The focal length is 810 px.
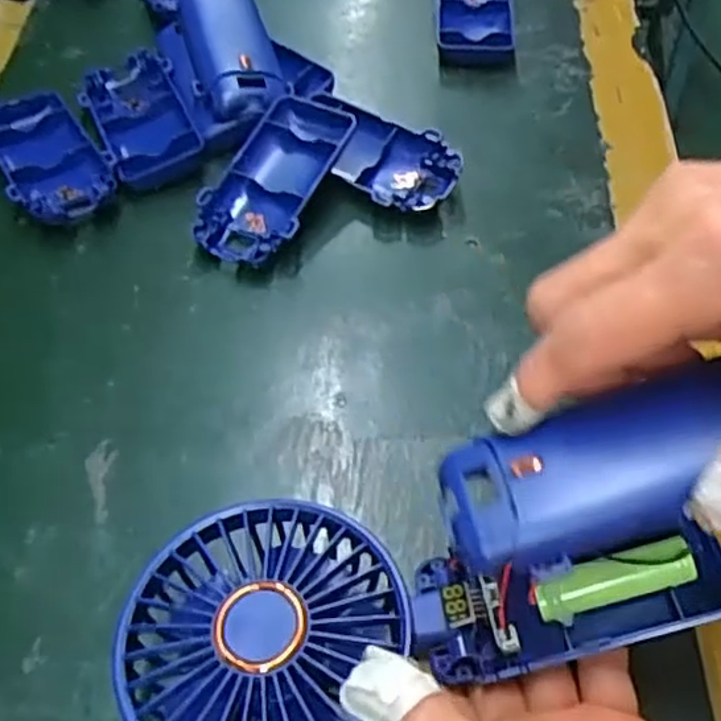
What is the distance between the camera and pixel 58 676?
268mm

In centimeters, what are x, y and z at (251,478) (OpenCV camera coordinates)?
(-4.2, 4.5, 31.0)

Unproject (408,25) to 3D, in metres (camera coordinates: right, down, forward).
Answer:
(0.030, -0.206, 0.506)

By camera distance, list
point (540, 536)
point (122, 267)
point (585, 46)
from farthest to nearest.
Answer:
point (585, 46) > point (122, 267) > point (540, 536)

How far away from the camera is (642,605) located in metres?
0.240

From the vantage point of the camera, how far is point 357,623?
233 mm

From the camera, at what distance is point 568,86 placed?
1.533 ft

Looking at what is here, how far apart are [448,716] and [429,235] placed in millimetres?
245

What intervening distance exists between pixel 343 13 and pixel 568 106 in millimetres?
157

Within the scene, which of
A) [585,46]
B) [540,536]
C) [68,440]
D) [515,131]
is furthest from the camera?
[585,46]

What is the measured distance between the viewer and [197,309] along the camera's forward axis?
1.198 feet

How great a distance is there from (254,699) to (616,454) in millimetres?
121

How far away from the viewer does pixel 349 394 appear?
33.5 cm

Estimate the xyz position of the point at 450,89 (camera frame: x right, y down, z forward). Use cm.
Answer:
(5.2, -15.6, 47.0)

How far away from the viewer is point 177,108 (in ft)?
1.399

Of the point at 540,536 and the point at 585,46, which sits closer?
the point at 540,536

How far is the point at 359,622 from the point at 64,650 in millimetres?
110

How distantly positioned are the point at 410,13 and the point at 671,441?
1.264ft

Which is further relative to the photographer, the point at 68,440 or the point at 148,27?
the point at 148,27

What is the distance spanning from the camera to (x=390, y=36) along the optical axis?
0.501m

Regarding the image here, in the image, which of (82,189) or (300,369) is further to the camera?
(82,189)

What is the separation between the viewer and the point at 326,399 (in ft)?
1.094

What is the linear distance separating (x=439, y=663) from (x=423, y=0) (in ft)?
1.386
